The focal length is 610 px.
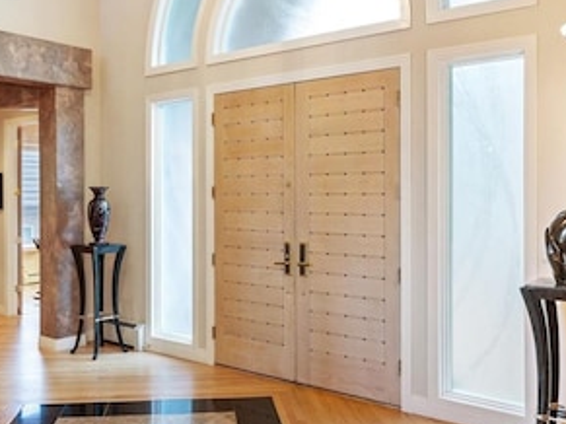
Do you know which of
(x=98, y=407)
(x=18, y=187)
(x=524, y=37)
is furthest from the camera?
(x=18, y=187)

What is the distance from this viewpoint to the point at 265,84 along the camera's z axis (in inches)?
195

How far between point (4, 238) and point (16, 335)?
1560mm

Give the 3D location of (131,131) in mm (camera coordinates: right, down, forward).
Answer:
(-1505, -803, 5937)

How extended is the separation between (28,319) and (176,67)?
12.4ft

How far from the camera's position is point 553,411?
331 cm

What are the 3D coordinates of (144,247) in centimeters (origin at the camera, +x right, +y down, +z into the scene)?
(-134, 34, 587)

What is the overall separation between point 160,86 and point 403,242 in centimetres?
284

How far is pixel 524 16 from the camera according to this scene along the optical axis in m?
3.69

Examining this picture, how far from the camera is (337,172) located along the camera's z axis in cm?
459

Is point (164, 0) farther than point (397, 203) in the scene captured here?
Yes

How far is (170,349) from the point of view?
18.9 ft

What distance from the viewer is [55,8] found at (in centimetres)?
575

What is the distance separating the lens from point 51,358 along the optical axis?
560 cm

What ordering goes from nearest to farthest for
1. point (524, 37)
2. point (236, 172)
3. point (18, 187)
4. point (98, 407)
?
1. point (524, 37)
2. point (98, 407)
3. point (236, 172)
4. point (18, 187)

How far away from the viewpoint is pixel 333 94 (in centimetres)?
457

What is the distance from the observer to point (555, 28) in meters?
3.59

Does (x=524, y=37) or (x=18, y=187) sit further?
(x=18, y=187)

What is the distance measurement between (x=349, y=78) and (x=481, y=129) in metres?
1.03

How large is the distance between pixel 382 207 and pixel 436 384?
1.22 meters

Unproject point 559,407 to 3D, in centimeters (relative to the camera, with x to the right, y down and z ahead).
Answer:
(146, 103, 338)

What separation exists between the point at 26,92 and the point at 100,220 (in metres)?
1.66

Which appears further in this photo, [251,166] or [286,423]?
[251,166]
